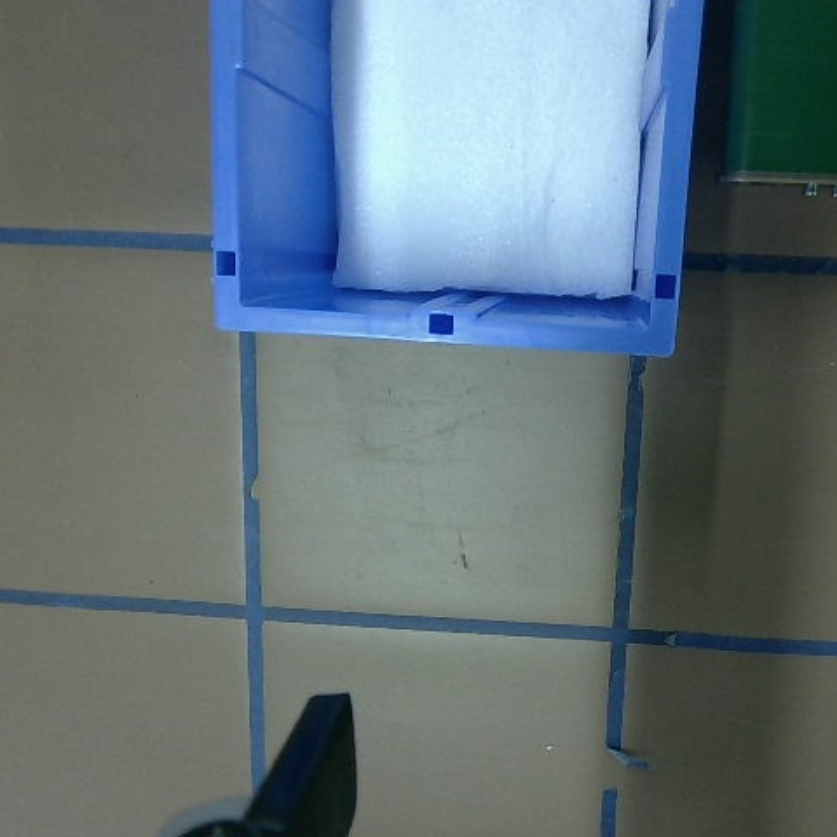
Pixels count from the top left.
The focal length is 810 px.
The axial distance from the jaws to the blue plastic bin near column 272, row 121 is 23.0 cm.
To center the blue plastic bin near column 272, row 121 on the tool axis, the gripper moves 13.3 cm left and 17.0 cm up.
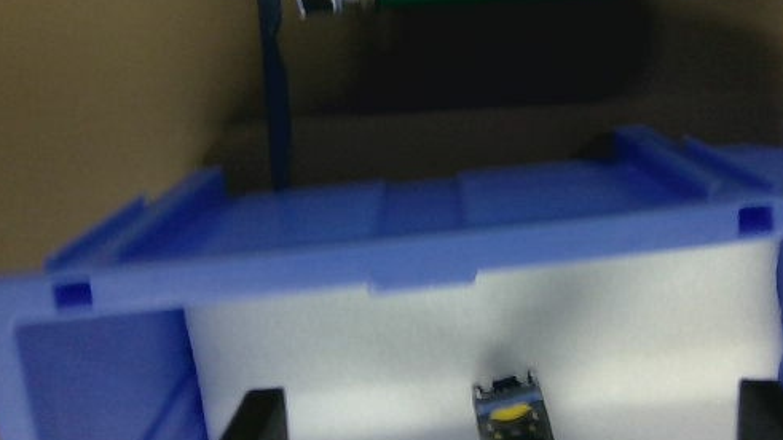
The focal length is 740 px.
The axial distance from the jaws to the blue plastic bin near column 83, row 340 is 7.9 cm.
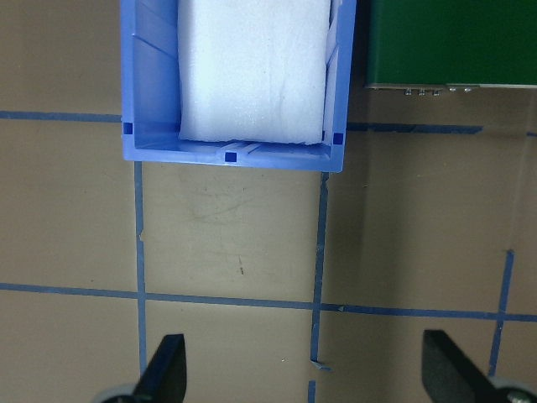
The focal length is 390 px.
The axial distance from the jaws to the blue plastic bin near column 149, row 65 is 23.3 cm.
